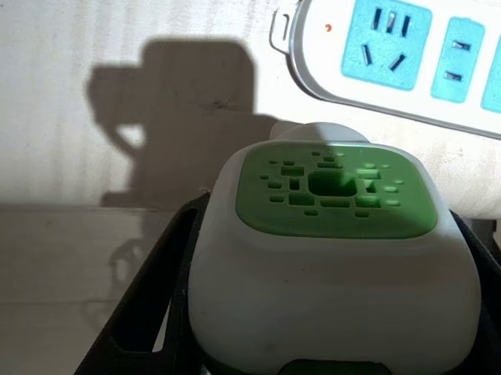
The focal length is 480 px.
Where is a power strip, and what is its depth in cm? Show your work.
Position in the image: (402, 51)
Endpoints: (448, 127), (476, 4)
Apparent size = √((476 - 448)² + (127 - 4)²) = 126 px
Physical size ≈ 5.1 cm
Distance = focal length · physical size / apparent size = 480 · 5.1 / 126 = 19.4 cm
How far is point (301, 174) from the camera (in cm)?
9.4
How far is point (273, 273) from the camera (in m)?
0.08
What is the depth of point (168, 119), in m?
0.23
